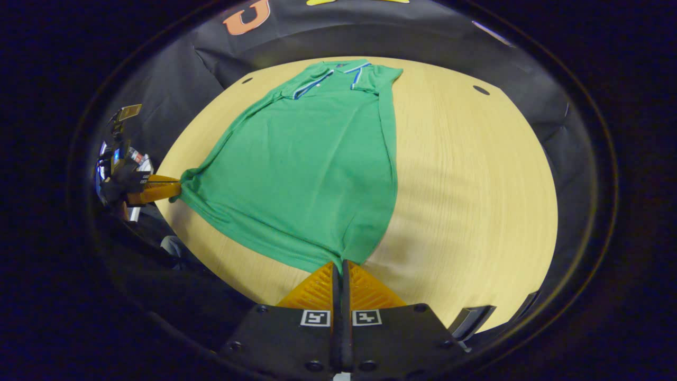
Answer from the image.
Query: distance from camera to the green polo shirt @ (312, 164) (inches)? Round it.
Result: 8 in
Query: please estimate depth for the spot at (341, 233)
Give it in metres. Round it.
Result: 0.17 m
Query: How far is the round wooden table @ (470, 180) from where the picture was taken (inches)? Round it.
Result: 7 in
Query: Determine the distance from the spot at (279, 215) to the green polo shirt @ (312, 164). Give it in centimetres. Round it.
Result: 8 cm
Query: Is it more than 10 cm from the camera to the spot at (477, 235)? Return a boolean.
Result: true
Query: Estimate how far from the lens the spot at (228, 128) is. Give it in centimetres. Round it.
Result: 28 cm
